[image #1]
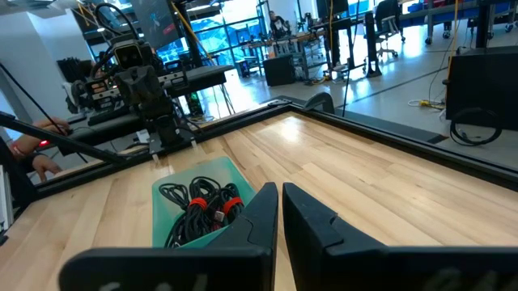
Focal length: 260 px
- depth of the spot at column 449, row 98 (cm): 200
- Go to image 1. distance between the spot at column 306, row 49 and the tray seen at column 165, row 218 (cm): 486
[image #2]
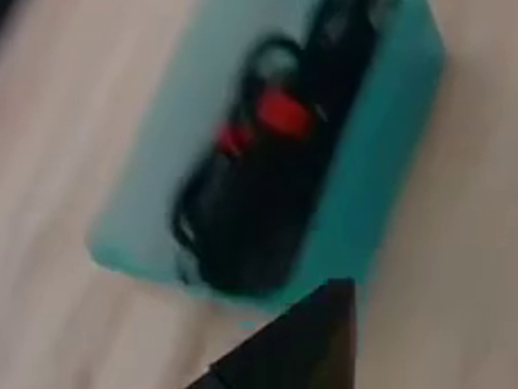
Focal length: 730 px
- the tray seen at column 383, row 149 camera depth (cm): 37
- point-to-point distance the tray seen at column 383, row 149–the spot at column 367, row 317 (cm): 9
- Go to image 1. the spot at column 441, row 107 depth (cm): 245
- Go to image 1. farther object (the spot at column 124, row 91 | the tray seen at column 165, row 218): spot at column 124, row 91
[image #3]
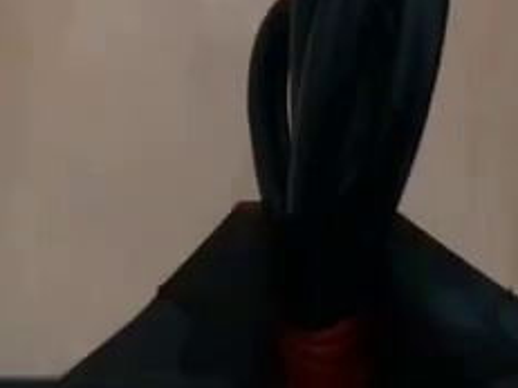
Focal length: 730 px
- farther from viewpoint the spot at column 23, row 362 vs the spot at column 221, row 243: spot at column 23, row 362
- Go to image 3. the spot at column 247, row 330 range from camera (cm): 7
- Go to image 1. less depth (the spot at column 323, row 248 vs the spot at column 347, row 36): spot at column 323, row 248
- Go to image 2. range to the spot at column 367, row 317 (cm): 37
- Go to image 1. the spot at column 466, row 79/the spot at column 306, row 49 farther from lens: spot at column 306, row 49
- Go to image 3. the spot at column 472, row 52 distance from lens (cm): 33
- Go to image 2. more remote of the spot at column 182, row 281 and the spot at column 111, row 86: spot at column 111, row 86
